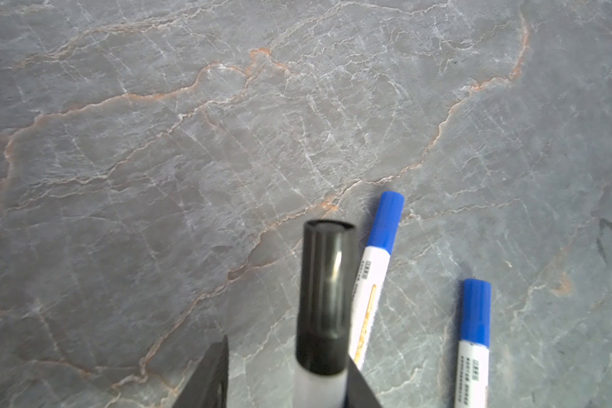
Along the tool's pointing axis, how far past the tip is the blue-ended pen located at [472, 373]? Report lengths in mm. 28
Does the end effector need a leftward or rightward shift to align with the blue-ended pen located at [472, 373]? right
Find the gripper-frame vertical offset from the pointing axis to the blue-ended pen located at [472, 373]. Report lengths in mm. down 52
